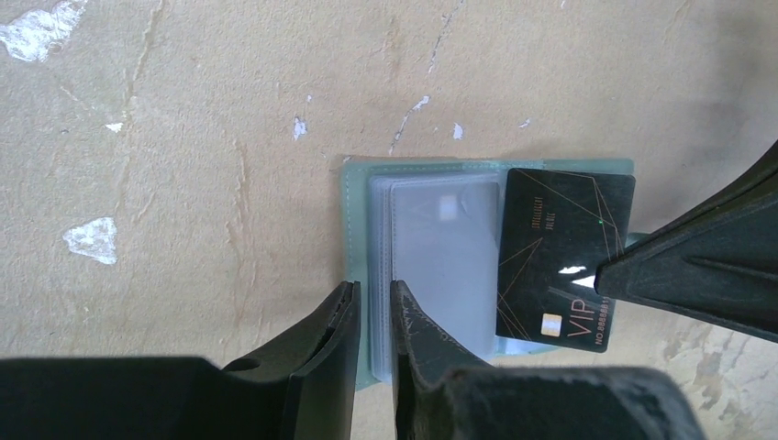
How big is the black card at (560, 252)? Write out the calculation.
Real size ≈ 8.2 cm
Endpoints: (548, 342), (572, 172)
Size in the image = √((572 - 548)² + (342 - 172)²) = 172 px
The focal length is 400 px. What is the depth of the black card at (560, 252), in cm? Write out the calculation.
Depth = focal length × real size / size in the image = 400 × 8.2 / 172 = 19.1 cm
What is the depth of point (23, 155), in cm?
13.1
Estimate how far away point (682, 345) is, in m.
0.26
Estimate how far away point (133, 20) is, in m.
0.13
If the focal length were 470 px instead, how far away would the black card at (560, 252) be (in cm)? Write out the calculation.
Depth = focal length × real size / size in the image = 470 × 8.2 / 172 = 22.4 cm
